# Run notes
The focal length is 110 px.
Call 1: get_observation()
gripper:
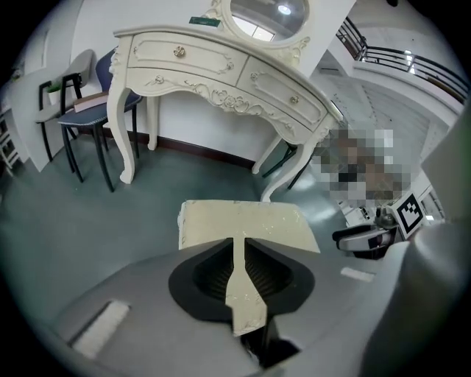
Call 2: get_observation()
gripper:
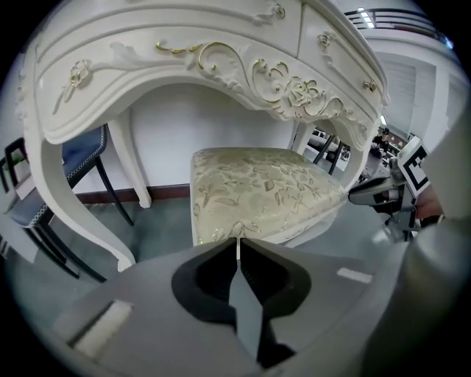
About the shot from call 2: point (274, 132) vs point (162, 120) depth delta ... 19.7 cm.
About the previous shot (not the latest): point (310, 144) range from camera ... 47.8 cm.
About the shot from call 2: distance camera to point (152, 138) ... 41.6 cm.
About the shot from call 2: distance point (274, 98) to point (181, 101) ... 45.1 cm.
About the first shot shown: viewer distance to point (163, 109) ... 60.9 cm.
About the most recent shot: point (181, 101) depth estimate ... 37.0 cm.
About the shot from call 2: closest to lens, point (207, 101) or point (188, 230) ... Point (207, 101).
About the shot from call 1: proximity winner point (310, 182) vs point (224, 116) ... Point (224, 116).
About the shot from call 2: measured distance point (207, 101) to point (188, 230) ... 61.0 cm.
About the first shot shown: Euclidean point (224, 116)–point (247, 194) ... 62.1 cm.
